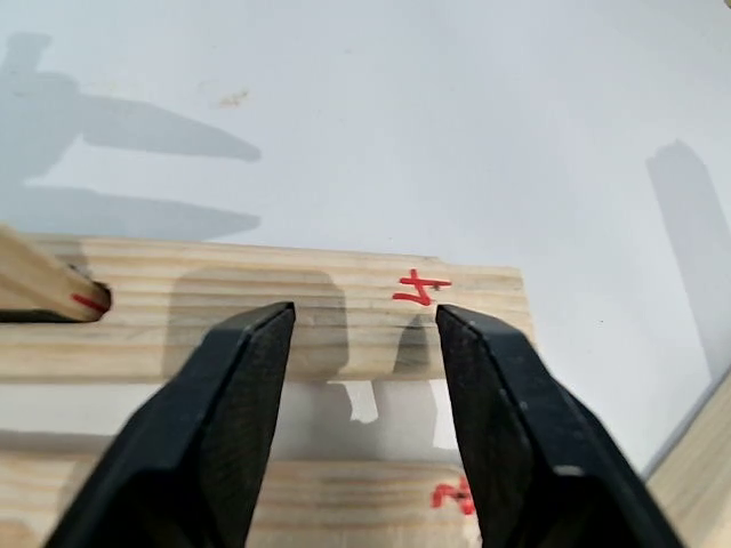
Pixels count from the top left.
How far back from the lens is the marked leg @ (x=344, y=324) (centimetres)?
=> The depth is 11.3 centimetres.
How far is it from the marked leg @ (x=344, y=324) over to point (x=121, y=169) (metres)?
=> My estimate is 0.105 metres.
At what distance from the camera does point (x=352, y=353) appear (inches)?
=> I'd say 4.3 inches.
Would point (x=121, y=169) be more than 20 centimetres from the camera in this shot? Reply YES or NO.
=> NO
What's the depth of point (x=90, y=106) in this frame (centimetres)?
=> The depth is 13.8 centimetres.
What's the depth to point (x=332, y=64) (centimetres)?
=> It's 16.7 centimetres away.
